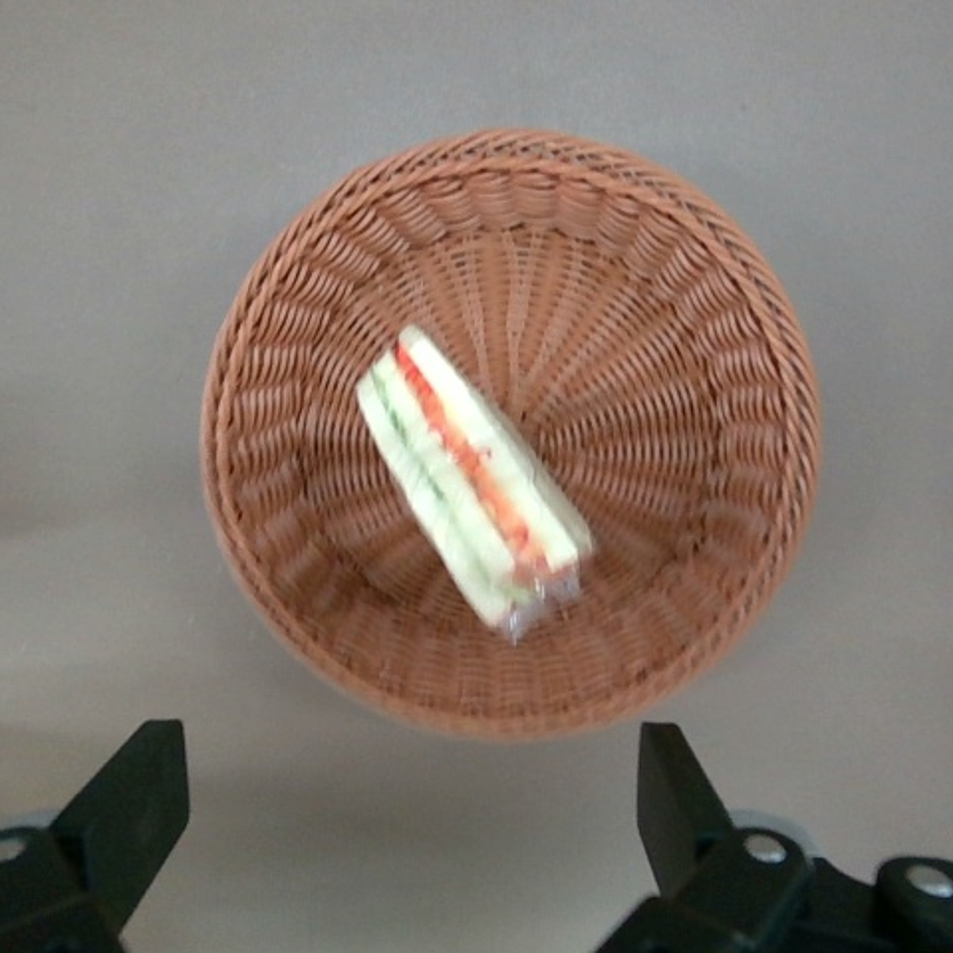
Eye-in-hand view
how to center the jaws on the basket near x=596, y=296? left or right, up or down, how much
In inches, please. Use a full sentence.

Before approaching the basket near x=596, y=296, the arm must first move 2.9 in right and 4.3 in up.

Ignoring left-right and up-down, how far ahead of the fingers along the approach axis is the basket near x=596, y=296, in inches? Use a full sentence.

Measured along the approach axis, the fingertips are short of the basket near x=596, y=296 by 9.5 in.

